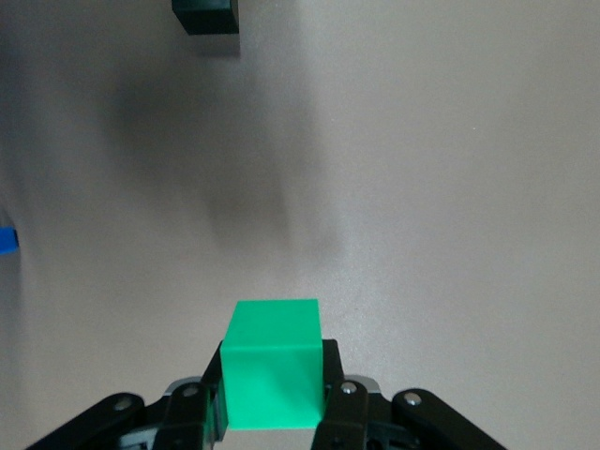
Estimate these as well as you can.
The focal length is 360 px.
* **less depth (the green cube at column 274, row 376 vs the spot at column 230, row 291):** The green cube at column 274, row 376
